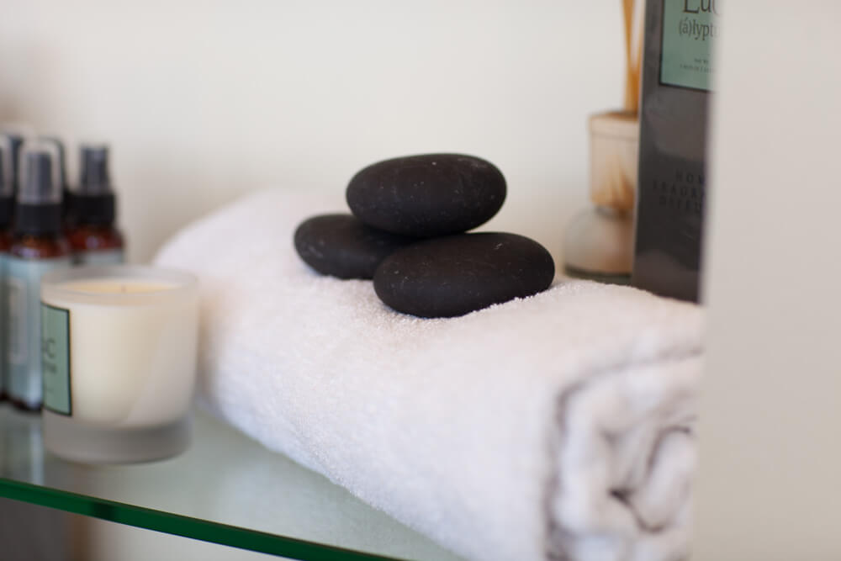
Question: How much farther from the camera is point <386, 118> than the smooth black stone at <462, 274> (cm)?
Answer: Point <386, 118> sits 18 cm further back.

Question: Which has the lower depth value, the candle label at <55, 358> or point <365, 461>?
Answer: Point <365, 461>, by the look of it.

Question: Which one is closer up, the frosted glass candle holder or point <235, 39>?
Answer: The frosted glass candle holder is closer.

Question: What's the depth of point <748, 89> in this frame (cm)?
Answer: It's roughly 54 cm from the lens.

